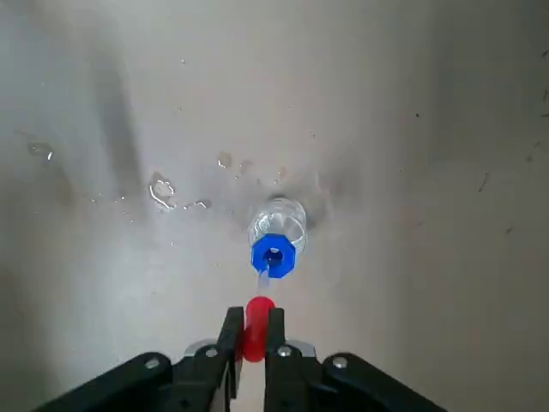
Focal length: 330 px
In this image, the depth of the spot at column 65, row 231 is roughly 393 mm.
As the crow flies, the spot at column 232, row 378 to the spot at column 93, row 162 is 333 mm.
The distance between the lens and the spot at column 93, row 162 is 370 mm.
